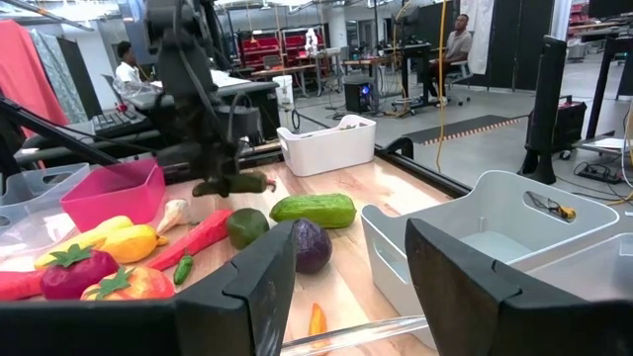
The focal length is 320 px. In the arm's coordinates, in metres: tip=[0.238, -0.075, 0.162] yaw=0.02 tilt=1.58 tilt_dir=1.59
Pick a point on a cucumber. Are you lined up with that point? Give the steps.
Cucumber: pixel (328, 209)
Going straight down, the gripper lands: below the image
Gap right in the image ≈ -0.015 m
Gap up in the image ≈ 0.304 m
Image right, in the arm's axes = (cos(yaw), sin(yaw)) = (cos(0.02), sin(0.02)) = (1.000, 0.020)
Image up, in the arm's axes = (-sin(yaw), cos(yaw)) = (-0.020, 1.000)
Move = gap right · image right + gap up · image up = -0.015 · (1.000, 0.020) + 0.304 · (-0.020, 1.000) = (-0.021, 0.304) m
Goal = tip + move = (0.238, -0.075) + (-0.021, 0.304) = (0.217, 0.229) m
Distance to move = √((-0.021)² + 0.304²) = 0.305 m
Lined up (within 0.02 m)? 0.305 ≥ 0.02, so no
